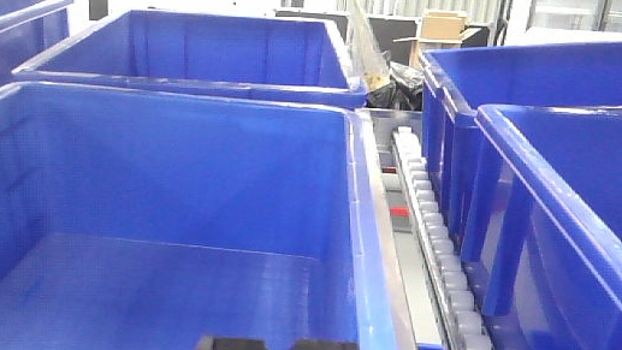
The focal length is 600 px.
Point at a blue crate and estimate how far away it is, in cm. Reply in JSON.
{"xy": [264, 59], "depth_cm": 101.5}
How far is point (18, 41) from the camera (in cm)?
87.7
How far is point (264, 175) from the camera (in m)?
0.582
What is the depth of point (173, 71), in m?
1.030
